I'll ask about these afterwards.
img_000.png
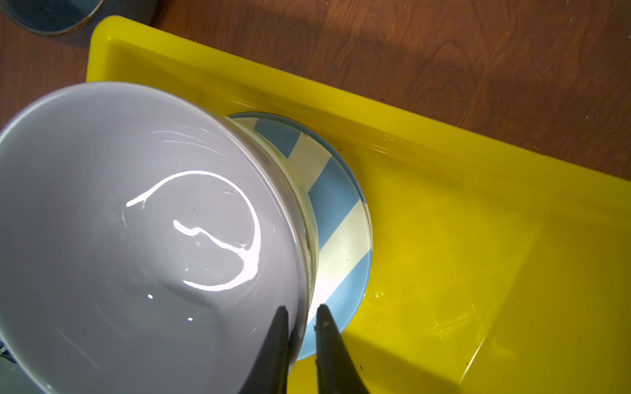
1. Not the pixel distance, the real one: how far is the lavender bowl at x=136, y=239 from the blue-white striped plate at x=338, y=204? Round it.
Approximately 13 centimeters
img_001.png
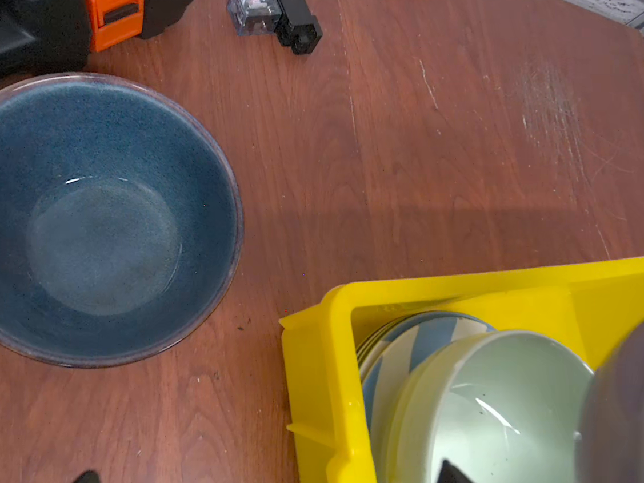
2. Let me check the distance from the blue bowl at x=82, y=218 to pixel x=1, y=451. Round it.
Approximately 13 centimeters
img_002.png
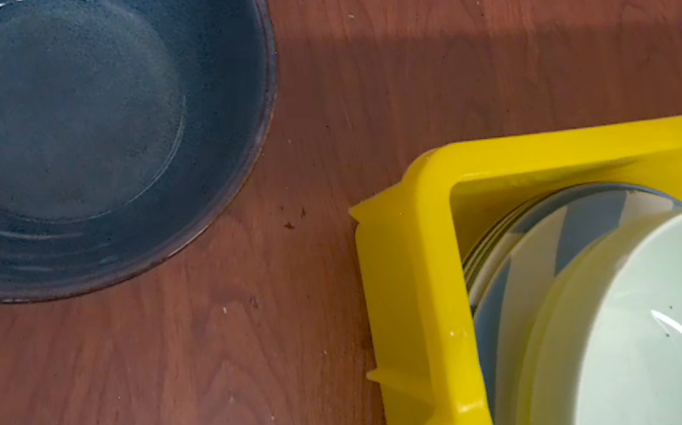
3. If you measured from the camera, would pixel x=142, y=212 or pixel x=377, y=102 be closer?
Pixel x=142, y=212
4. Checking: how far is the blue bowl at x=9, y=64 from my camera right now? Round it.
Approximately 24 centimeters
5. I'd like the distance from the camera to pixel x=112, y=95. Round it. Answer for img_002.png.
Approximately 25 centimeters
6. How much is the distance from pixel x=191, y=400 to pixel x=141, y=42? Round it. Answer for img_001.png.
Approximately 25 centimeters
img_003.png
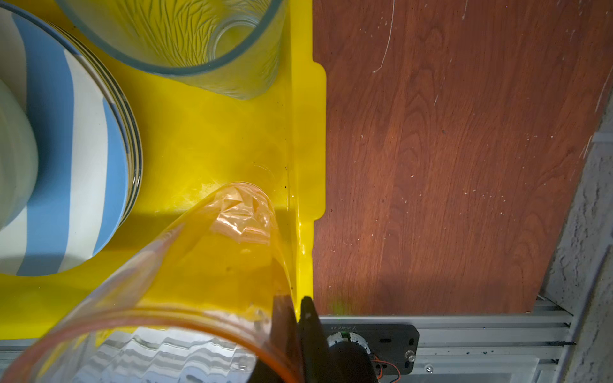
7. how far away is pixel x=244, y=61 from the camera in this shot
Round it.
Approximately 9 centimeters
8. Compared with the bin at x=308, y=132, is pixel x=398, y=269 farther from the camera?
Yep
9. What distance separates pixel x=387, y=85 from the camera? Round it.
Approximately 22 centimeters
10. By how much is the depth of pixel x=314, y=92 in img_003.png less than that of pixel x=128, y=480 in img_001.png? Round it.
8 centimeters
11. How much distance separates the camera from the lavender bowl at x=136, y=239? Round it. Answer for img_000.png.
Approximately 13 centimeters
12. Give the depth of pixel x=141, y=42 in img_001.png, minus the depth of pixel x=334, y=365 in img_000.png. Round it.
22 centimeters
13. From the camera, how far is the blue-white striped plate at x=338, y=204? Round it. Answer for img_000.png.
Approximately 17 centimeters
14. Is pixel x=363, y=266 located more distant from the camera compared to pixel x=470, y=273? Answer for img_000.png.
Nope
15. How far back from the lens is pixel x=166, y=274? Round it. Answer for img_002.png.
Approximately 25 centimeters
